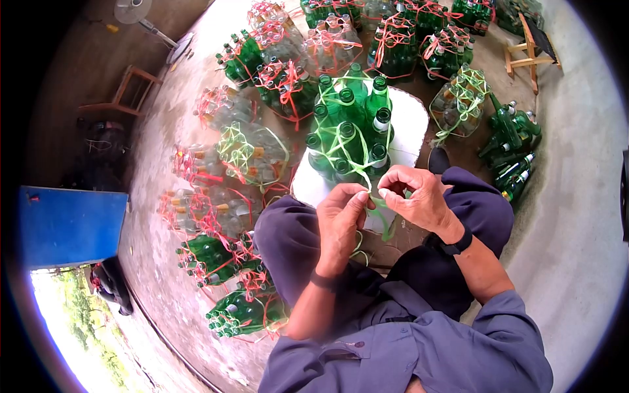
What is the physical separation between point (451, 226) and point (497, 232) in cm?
12.4

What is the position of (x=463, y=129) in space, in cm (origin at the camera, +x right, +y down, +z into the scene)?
(50.8, -25.3, 60.6)

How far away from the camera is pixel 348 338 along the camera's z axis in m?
0.296

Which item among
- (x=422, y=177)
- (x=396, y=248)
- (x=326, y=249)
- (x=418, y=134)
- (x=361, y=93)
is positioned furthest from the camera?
(x=396, y=248)

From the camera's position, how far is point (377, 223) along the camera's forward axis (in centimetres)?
87.1

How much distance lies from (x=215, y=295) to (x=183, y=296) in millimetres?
391

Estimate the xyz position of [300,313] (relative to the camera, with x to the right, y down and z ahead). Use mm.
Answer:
(-51, 217, 327)

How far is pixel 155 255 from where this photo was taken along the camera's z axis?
43.98 inches

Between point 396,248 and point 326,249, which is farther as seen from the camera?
point 396,248

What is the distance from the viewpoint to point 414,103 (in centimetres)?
55.5

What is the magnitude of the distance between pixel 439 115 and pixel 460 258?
0.586 metres

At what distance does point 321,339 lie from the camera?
0.326 meters

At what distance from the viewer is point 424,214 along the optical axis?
0.853 ft

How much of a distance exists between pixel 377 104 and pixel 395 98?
0.195 metres

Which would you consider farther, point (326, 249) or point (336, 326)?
point (336, 326)

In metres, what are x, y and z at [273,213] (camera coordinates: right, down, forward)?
(-0.100, 0.031, 0.364)

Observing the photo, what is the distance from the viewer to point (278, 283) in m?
0.362

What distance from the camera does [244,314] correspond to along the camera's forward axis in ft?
2.341

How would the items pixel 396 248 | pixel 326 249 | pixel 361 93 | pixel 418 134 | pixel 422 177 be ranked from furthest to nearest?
1. pixel 396 248
2. pixel 418 134
3. pixel 361 93
4. pixel 326 249
5. pixel 422 177

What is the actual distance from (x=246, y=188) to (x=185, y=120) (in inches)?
31.67

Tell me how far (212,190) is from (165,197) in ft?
1.106

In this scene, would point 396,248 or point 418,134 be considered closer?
point 418,134

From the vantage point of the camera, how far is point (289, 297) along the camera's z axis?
377mm
